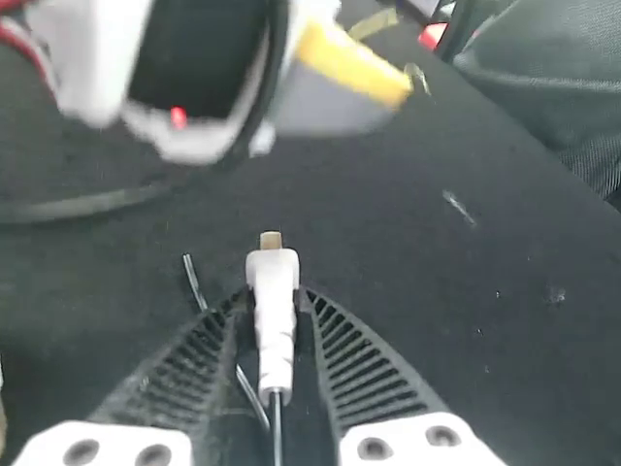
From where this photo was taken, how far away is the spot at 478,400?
9.5 inches

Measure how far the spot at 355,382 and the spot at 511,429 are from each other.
7.7 inches

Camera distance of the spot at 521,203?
14.2 inches

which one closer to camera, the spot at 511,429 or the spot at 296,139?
The spot at 511,429

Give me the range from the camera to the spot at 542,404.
9.9 inches

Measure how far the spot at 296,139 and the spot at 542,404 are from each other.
9.1 inches

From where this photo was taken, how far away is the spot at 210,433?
3.1 inches

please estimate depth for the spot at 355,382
3.5 inches

